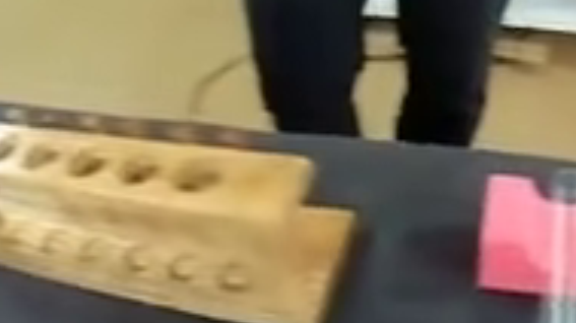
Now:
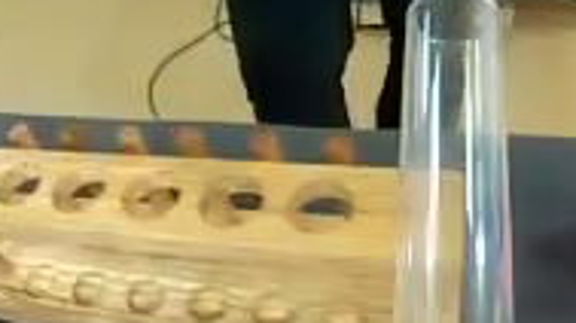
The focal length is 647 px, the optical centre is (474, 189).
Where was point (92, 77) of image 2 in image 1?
[142, 85]
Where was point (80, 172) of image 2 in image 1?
[49, 144]
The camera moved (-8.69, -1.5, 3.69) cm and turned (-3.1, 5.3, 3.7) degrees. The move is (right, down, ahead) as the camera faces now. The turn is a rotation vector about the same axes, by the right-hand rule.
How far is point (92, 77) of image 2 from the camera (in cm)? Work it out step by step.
In image 1: (142, 85)
Lens distortion: too large to triangulate
Depth ≈ 147.0 cm
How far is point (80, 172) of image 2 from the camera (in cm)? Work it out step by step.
In image 1: (49, 144)
Lens distortion: too large to triangulate
Depth ≈ 20.0 cm
